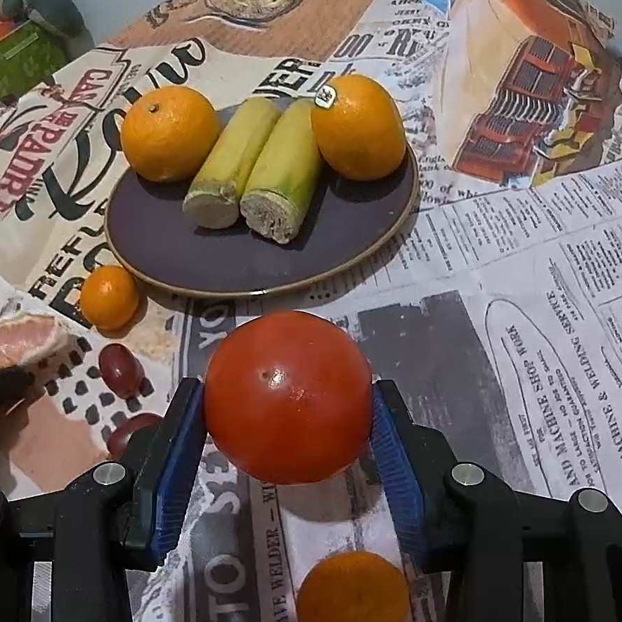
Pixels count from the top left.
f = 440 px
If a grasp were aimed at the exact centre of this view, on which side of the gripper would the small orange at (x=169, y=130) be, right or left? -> left
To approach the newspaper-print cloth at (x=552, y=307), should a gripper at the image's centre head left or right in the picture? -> right
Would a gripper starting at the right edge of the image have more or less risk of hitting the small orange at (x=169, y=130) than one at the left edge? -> less
